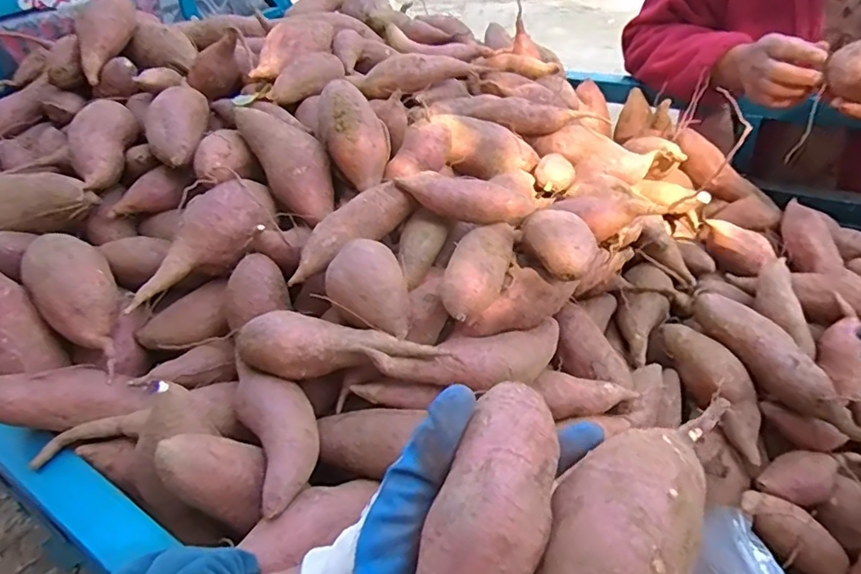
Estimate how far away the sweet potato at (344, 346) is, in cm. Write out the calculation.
Endpoints: (255, 317), (435, 357)
Actual size ≈ 14.7 cm
Apparent size = sqrt((435 - 255)^2 + (357 - 317)^2) = 184 px
Focal length ≈ 550 px
Distance = focal length * actual size / apparent size = 550 * 14.7 / 184 = 43.9 cm
